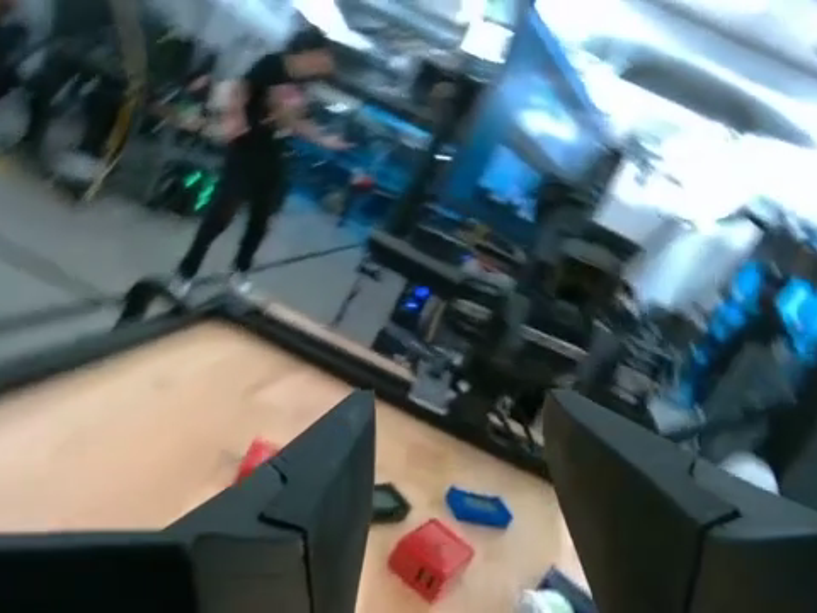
<question>Is the breadth of the red block near column 433, row 554 smaller than 0.04 meters? Reply YES or NO.</question>
<answer>NO</answer>
<question>Checking: how far is the red block near column 433, row 554 from my camera right now?</question>
<answer>0.416 meters</answer>
